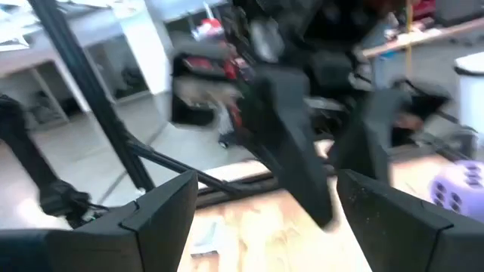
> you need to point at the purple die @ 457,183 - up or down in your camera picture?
The answer is down.
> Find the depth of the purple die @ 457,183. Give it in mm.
Roughly 384 mm.
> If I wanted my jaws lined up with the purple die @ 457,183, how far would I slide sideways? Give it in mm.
For the purple die @ 457,183: 331 mm to the right.
